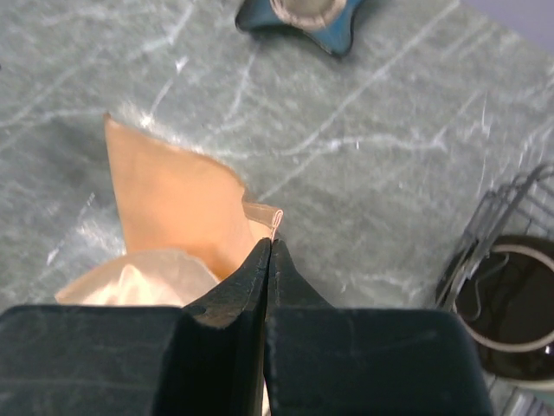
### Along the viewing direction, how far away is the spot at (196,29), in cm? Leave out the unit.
46.2

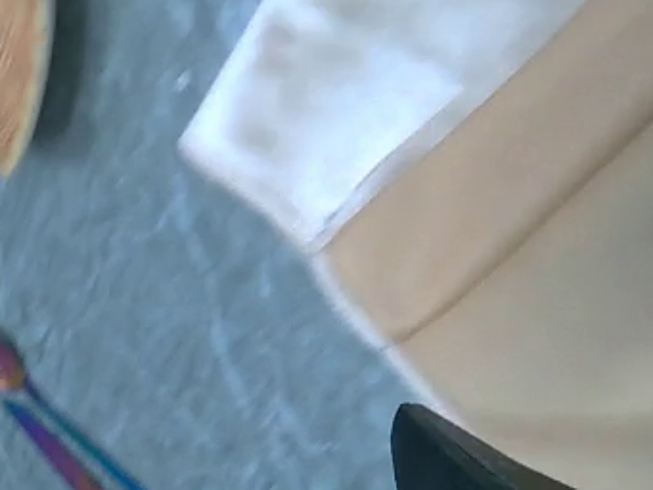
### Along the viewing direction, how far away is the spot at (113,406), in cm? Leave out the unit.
40.6

